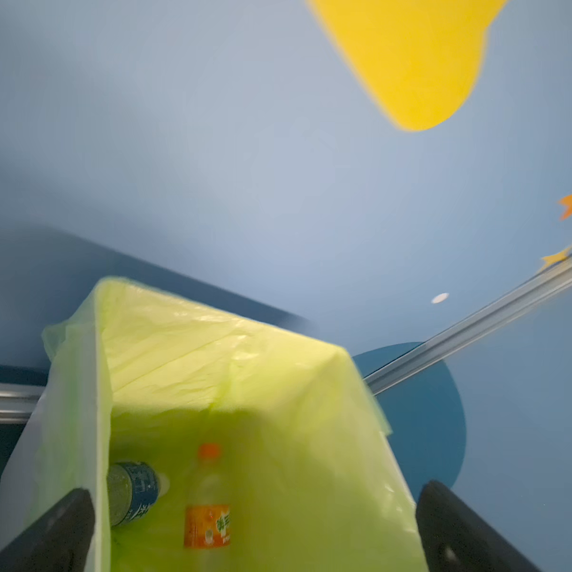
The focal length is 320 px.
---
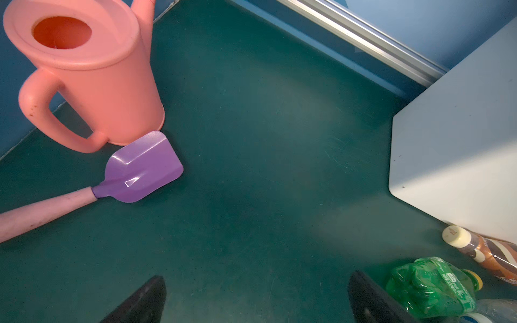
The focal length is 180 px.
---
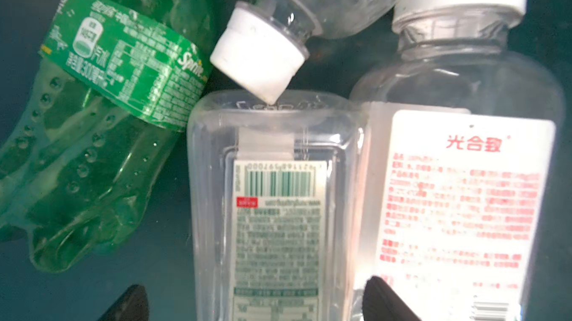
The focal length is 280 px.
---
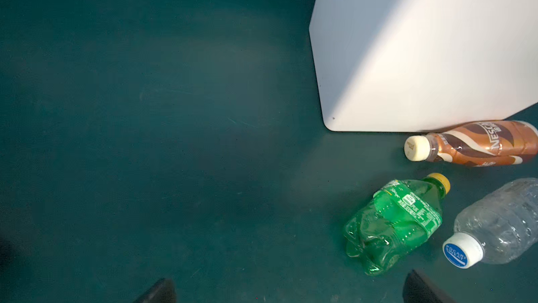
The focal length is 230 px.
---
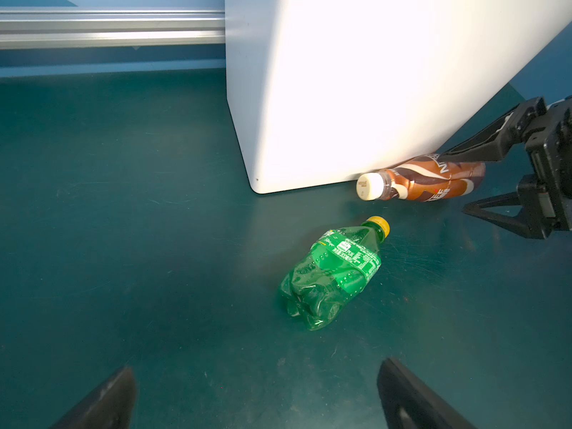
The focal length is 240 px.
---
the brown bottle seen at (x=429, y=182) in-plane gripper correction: right: 220 mm / up: 7 mm
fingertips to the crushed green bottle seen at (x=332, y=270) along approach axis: 140 mm
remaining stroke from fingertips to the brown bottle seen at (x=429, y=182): 223 mm
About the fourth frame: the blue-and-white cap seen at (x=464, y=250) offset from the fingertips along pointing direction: 105 mm
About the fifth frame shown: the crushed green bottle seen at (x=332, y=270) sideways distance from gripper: right: 83 mm
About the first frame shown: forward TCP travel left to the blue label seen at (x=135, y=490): 156 mm
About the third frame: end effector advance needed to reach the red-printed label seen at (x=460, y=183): 15 mm
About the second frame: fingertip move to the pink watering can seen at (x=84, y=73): left: 136 mm / up: 91 mm / forward: 105 mm
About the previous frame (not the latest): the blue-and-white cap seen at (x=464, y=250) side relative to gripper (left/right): right
